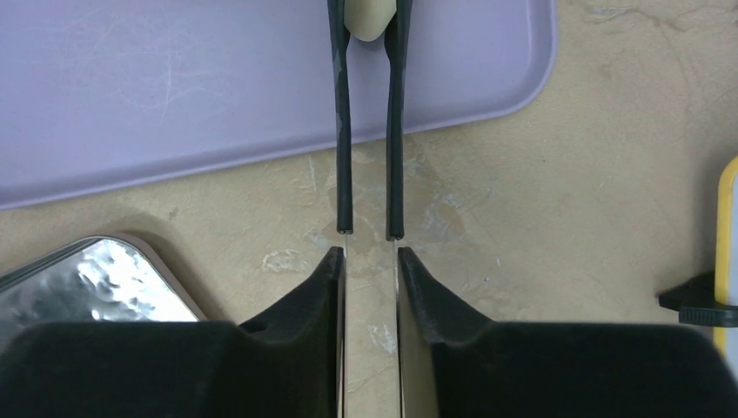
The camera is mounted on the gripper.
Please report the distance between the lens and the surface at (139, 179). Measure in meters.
approximately 0.178 m
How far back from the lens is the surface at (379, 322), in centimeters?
approximately 22.7 cm
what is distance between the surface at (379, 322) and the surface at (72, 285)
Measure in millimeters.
approximately 162 mm
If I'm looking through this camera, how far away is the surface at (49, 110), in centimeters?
approximately 17.3 cm
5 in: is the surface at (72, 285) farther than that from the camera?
yep
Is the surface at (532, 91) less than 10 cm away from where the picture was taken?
nope
